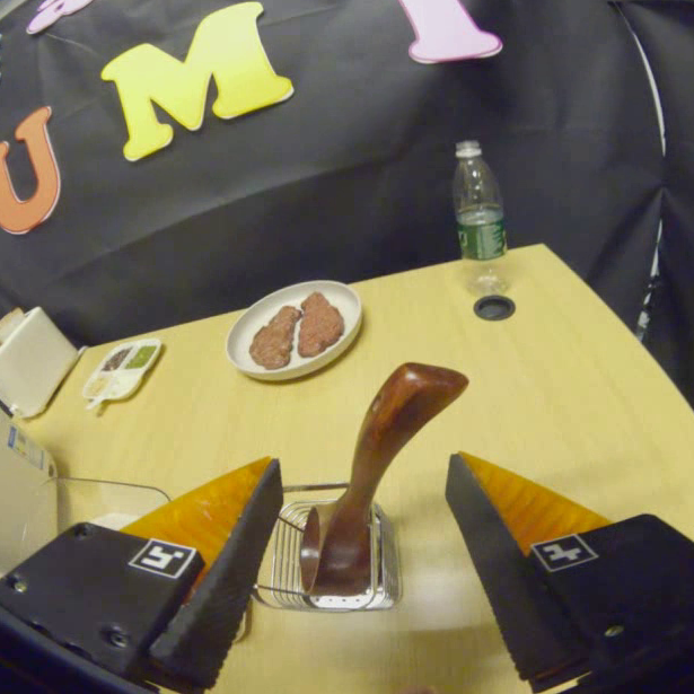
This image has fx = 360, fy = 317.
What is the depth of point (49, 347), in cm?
56.2
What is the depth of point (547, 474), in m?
0.230
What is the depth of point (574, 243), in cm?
62.5
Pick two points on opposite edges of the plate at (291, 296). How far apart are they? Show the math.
True size ≈ 19.7 cm
Edge pixels: (226, 354), (361, 309)
Apparent size = sqrt((361 - 226)^2 + (354 - 309)^2) = 142 px
